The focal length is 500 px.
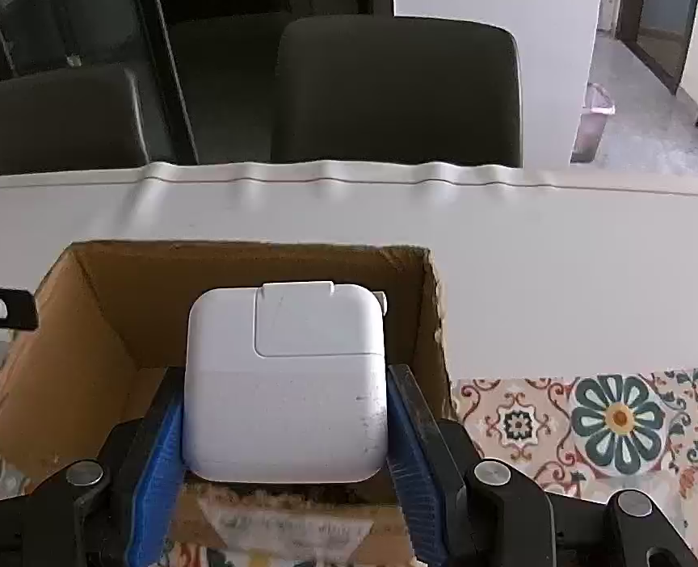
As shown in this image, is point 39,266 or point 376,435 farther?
point 39,266

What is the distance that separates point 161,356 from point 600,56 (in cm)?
324.8

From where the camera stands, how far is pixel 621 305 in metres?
0.437

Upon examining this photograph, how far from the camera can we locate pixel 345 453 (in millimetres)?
97

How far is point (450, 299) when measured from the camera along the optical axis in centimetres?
45.2

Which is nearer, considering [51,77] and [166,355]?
[166,355]

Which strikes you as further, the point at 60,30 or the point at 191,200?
the point at 60,30

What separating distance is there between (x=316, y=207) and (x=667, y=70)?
3.134 m

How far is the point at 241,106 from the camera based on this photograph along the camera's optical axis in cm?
215.4

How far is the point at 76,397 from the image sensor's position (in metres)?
0.299

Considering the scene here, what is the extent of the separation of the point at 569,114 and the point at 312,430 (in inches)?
62.39

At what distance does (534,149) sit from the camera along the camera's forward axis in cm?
150.6

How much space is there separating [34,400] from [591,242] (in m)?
0.526

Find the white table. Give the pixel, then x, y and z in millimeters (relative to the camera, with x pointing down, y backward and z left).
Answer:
(603,275), at (-4, -464, -262)

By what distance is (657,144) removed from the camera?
1971 millimetres

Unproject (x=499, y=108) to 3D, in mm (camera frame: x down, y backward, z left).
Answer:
(-254, -686, -230)

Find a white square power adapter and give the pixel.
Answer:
(286, 382)

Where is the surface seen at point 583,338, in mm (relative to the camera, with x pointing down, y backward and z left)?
(52, -414, -213)

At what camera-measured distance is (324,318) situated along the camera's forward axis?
0.107 meters
